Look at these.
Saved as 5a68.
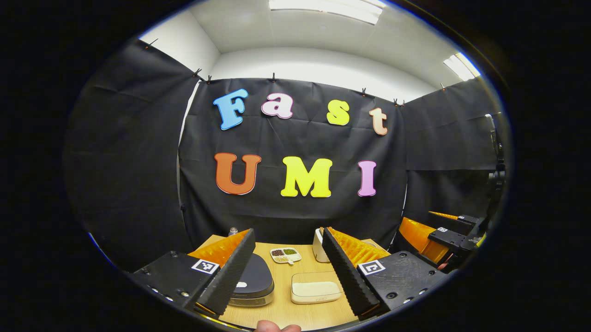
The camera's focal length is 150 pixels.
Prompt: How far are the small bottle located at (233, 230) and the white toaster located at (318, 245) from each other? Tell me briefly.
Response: About 42.5 cm, straight-line.

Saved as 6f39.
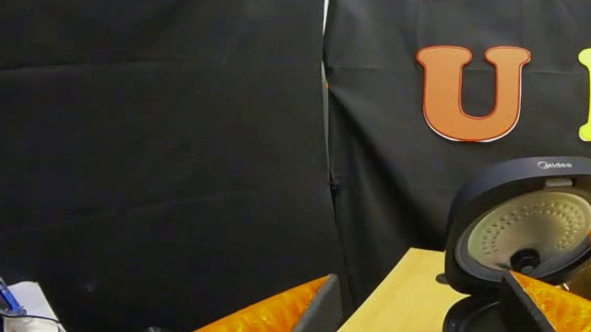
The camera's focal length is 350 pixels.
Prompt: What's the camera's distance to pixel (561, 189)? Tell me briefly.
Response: 25.6 cm or so.

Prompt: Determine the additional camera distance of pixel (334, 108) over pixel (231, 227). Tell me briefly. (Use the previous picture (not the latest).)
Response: Pixel (334, 108) is farther by 16.3 cm.

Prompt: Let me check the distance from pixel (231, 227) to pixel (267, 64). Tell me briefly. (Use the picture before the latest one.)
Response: roughly 159.8 cm

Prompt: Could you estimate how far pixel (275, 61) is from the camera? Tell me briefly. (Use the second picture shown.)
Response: It's 86.9 cm away.

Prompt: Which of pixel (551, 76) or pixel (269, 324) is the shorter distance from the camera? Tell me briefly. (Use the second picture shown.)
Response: It looks like pixel (269, 324) is nearer.

